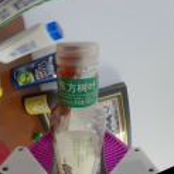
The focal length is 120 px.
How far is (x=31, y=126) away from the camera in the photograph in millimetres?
389

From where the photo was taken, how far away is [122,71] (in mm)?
464

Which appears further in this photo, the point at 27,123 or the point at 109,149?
the point at 27,123

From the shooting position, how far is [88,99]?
0.097m

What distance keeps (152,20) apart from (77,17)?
304 mm

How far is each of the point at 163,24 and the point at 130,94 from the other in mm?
333

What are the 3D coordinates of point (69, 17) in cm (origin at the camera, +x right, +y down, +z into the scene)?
(-6.3, -26.7, 42.1)

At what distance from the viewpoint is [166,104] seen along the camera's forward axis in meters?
0.483

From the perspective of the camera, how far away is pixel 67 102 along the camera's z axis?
0.097m

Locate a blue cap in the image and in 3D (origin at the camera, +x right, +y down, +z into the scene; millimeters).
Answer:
[54,30], at (-73, -128, 253)

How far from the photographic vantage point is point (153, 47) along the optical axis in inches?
16.74

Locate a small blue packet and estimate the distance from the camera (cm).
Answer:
[37,71], 31.4 cm

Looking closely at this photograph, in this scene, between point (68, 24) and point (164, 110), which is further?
point (164, 110)

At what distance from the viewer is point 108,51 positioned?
1.471 feet

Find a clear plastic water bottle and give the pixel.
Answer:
(78,116)

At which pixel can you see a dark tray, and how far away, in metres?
[115,101], 0.451 metres

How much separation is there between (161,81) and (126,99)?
0.622 feet

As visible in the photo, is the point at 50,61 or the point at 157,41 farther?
the point at 157,41

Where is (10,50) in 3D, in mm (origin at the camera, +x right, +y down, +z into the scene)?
(-196, -94, 264)

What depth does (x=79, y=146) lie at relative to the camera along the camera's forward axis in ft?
0.320

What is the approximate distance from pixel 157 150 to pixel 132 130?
0.268 metres
